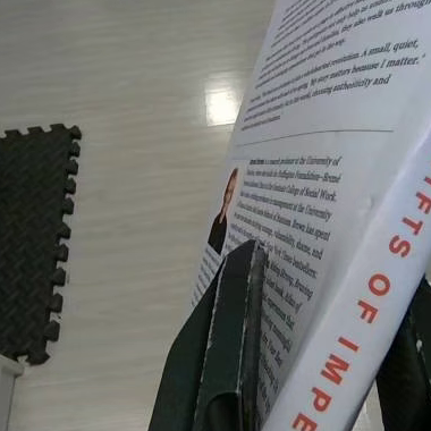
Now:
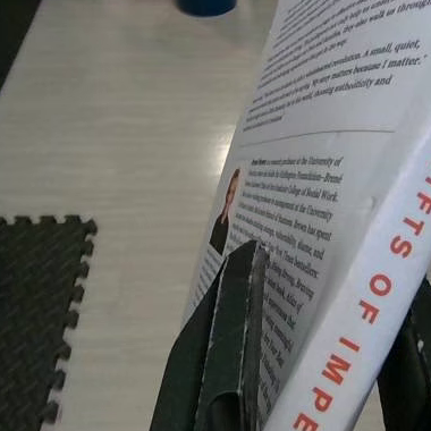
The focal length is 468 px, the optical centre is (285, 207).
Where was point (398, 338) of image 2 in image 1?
on the gripper
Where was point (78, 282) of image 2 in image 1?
[70, 177]
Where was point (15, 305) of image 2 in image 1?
[17, 201]
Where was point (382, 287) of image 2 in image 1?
moved
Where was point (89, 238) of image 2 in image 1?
[75, 142]
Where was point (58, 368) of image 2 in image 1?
[61, 243]
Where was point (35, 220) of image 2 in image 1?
[24, 132]
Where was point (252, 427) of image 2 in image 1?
on the gripper
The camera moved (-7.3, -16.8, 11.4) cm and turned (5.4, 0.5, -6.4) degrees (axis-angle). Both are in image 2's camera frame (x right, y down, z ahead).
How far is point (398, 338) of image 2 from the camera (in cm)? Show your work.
In image 1: it moves with the camera, so can't triangulate
Depth by eye ≈ 7.5 cm
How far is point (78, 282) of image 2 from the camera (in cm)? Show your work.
In image 1: (70, 177)
Lens distortion: small
With the camera's turn undone = (70, 177) rotated by (-5.4, -0.5, 6.4) degrees = (68, 197)
Shift in y = 197 - 282 = -85 px
Pixels from centre = 197 - 207 = -10 px
Depth = (focal length * move down - pixels from centre * move ahead) / shift = (468 * (-16.8) - (-10) * 11.4) / (-85) = (-7862.4 - (-114)) / (-85) = -7748.4 / (-85) = 91.2 cm
